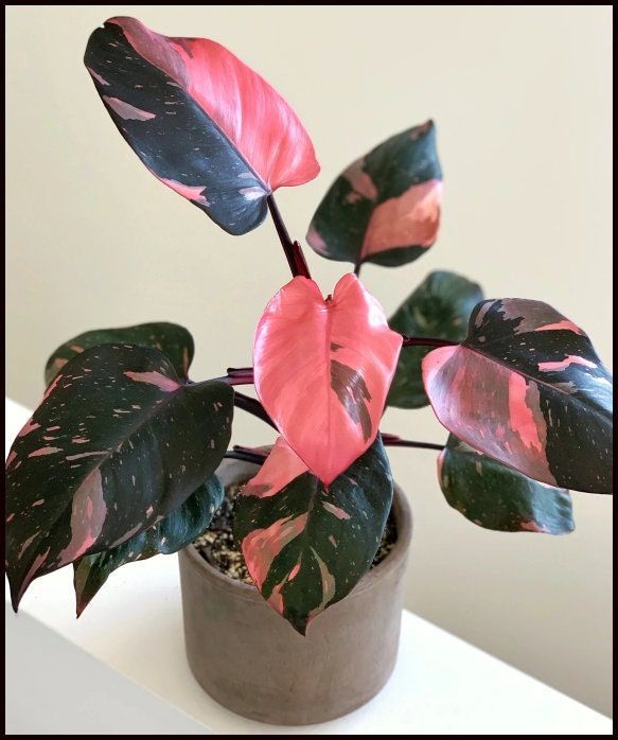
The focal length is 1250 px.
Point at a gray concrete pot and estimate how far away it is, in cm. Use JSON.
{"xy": [283, 655], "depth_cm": 75.4}
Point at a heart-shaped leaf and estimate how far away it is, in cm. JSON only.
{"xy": [108, 457], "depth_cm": 62.4}
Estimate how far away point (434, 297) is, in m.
0.861
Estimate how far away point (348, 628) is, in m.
0.750
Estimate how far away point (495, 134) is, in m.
0.998
